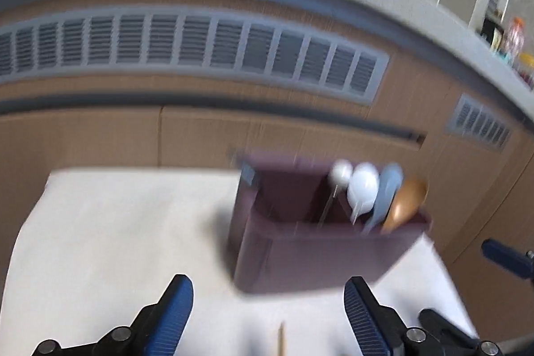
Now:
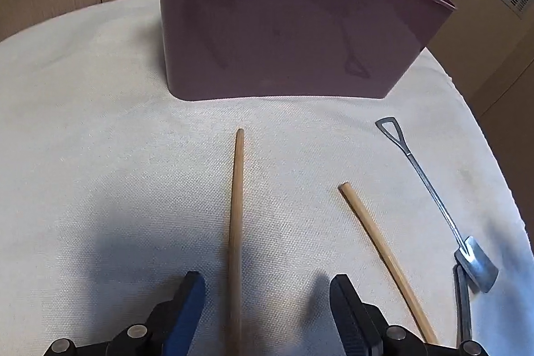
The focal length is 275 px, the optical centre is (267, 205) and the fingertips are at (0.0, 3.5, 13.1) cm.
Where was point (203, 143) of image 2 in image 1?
[259, 329]
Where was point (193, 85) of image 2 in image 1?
[252, 287]
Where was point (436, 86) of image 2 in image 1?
[419, 264]
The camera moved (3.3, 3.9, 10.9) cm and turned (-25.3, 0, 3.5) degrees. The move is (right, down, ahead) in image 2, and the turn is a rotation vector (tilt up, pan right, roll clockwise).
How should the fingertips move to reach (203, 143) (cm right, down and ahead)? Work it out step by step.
Same point in image 1: (259, 329)
Lens distortion: small
With the camera's turn undone = (259, 329) rotated by (25.3, 0, -3.5) degrees = (263, 200)
Disparity in x = 263 - 203 = 60 px
Pixels from centre = 263 - 267 = -4 px
Depth = (focal length * move right - pixels from centre * move ahead) / disparity = (275 * 3.3 - (-4) * 10.9) / 60 = (907.5 - (-43.6)) / 60 = 951.1 / 60 = 15.9 cm
Right of the camera ~ -3.8 cm
Down from the camera ~ -3.8 cm
Offset = (right, down, depth) - fingertips = (-3.8, -3.8, 15.9) - (0.0, 3.5, 13.1) = (-3.8, -7.3, 2.8) cm
Would the fingertips close on that exact spot? no
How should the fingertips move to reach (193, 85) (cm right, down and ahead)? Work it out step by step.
Same point in image 1: (252, 287)
Lens distortion: too large to triangulate
Estimated depth ~ 15.1 cm
Right of the camera ~ -4.4 cm
Down from the camera ~ -7.2 cm
Offset = (right, down, depth) - fingertips = (-4.4, -7.2, 15.1) - (0.0, 3.5, 13.1) = (-4.4, -10.7, 2.0) cm
Would the fingertips close on that exact spot? no
